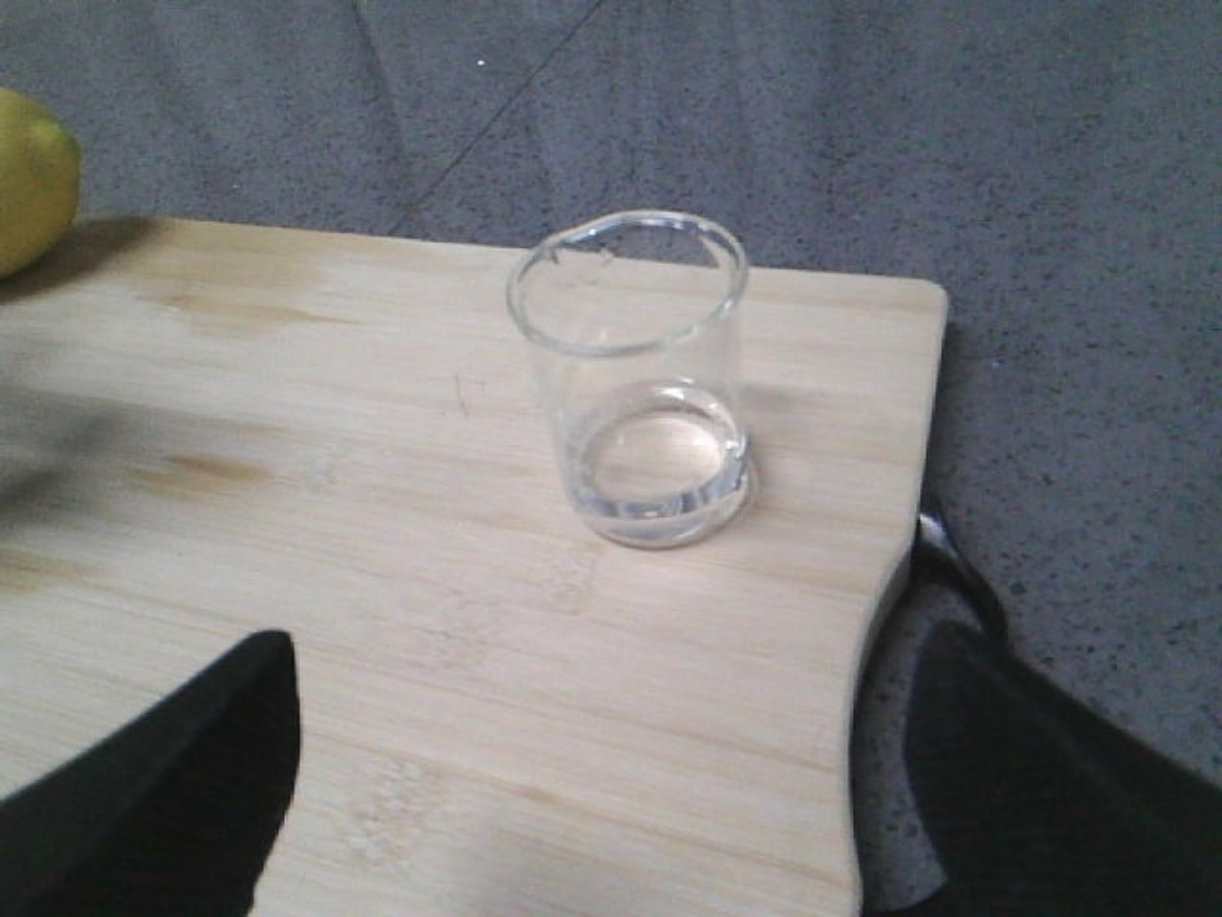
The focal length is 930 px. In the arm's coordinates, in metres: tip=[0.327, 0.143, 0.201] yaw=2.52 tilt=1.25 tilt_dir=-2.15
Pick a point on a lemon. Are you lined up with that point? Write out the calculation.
Lemon: pixel (41, 153)
Spot straight below the gripper: (679, 908)
Gap right in the image ≈ -0.189 m
Gap up in the image ≈ 0.237 m
Image right, in the arm's axes = (cos(yaw), sin(yaw)) = (cos(2.52), sin(2.52)) = (-0.813, 0.582)
Image up, in the arm's axes = (-sin(yaw), cos(yaw)) = (-0.582, -0.813)
Move = gap right × image right + gap up × image up = -0.189 × (-0.813, 0.582) + 0.237 × (-0.582, -0.813) = (0.016, -0.303) m
New position = tip + move = (0.327, 0.143) + (0.016, -0.303) = (0.343, -0.160) m
Distance to move = √(0.016² + (-0.303)²) = 0.303 m
Lined up (within 0.02 m)? 0.303 ≥ 0.02, so no
